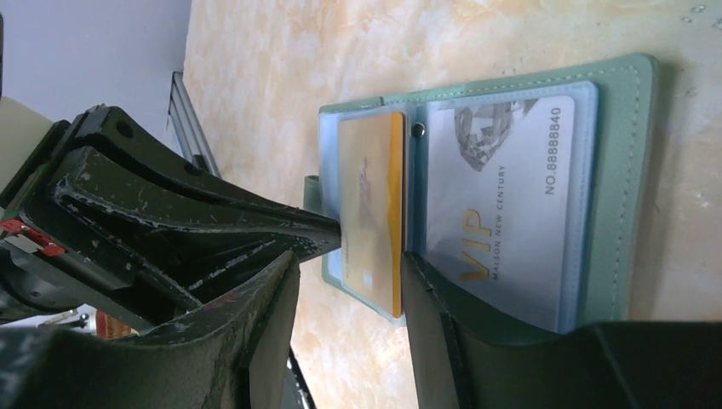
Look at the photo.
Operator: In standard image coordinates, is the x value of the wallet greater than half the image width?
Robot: yes
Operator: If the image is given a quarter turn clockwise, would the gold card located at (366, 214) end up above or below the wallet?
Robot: above
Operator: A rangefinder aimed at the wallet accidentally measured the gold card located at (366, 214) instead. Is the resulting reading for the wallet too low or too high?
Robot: too high
